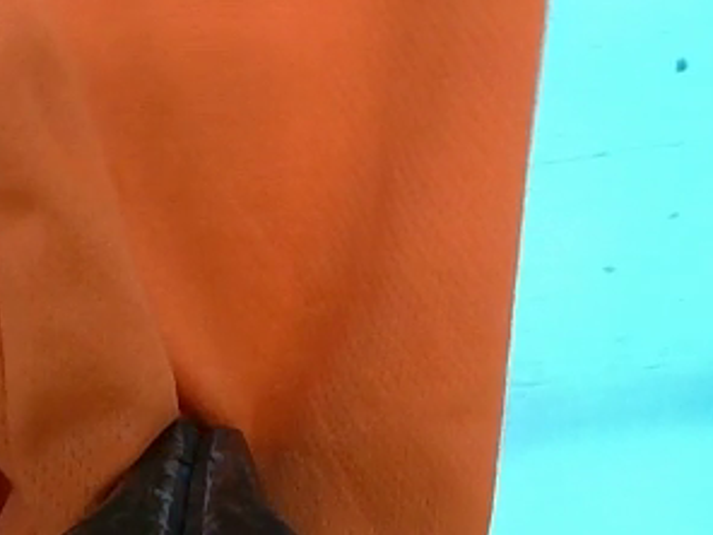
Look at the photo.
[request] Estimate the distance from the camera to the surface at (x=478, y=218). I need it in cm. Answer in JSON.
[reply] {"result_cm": 14.2}
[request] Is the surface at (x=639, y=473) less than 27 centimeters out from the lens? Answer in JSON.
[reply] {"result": true}
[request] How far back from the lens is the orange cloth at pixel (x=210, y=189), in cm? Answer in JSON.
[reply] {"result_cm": 13.7}
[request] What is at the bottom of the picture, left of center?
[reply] It is the dark tip of what appears to be the gripper.
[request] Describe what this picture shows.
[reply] A close-up view shows folded orange fabric with a dark gripper tip at the bottom edge, next to a bright turquoise surface marked with a few specks.
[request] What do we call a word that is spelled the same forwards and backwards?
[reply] It is called a palindrome.
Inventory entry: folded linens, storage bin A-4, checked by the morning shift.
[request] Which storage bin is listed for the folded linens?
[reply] Bin A-4
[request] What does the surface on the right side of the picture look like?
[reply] Bright turquoise with dark specks
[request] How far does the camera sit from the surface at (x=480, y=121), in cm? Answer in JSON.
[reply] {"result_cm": 14.0}
